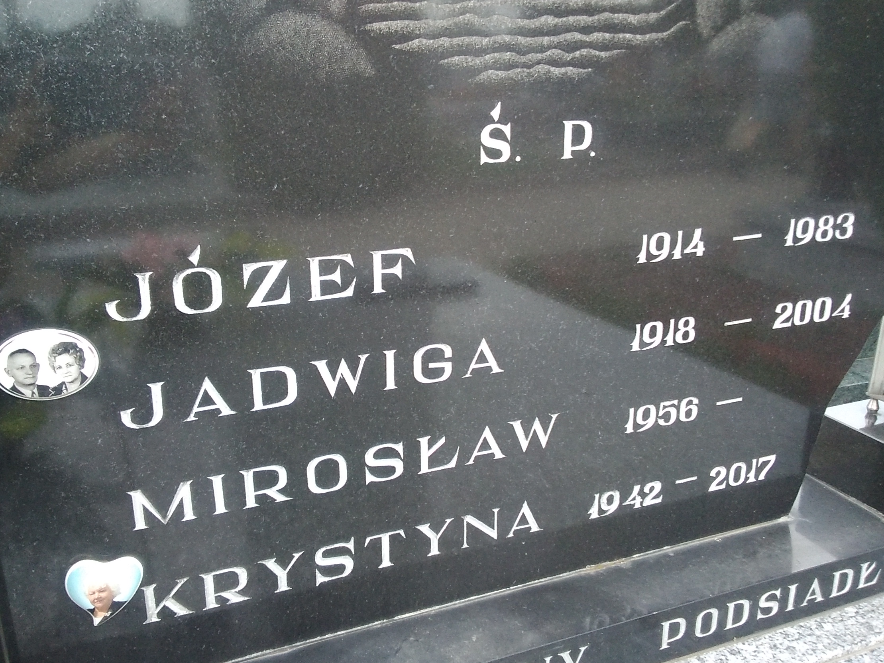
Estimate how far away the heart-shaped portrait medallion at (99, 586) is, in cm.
108.4
